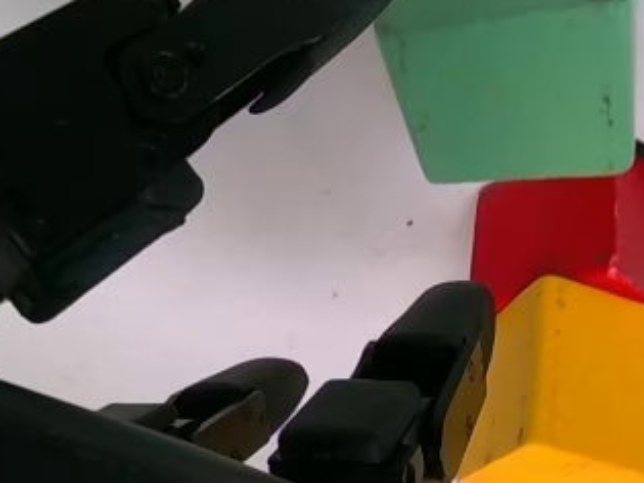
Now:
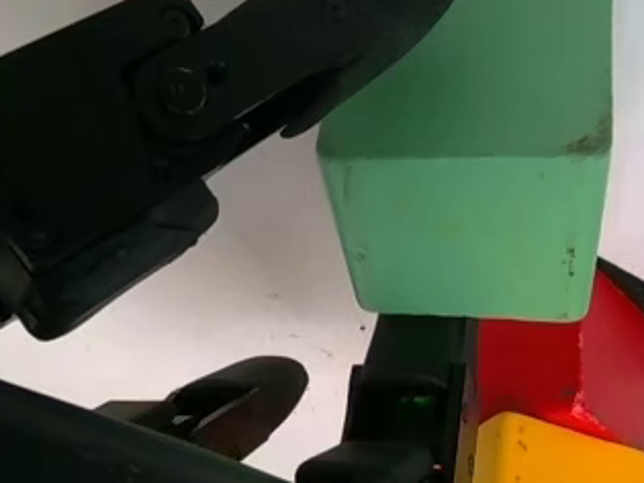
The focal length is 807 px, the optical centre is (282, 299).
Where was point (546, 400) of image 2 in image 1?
[584, 263]
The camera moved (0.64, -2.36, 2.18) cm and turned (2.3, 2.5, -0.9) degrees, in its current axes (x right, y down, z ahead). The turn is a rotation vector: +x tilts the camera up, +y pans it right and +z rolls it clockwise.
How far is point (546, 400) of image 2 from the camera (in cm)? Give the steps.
Match in image 1: (584, 263)
Lens distortion: small
Corrected for the turn = (584, 263) rotated by (-2.3, -2.5, 0.9) degrees = (544, 300)
Parallax in y = 300 - 400 = -100 px
Pixels from centre = 300 - 299 = 1 px
Depth = (focal length * move down - pixels from centre * move ahead) / parallax = (807 * (-2.36) - 1 * 2.18) / (-100) = (-1904.52 - 2.18) / (-100) = -1906.7 / (-100) = 19.1 cm
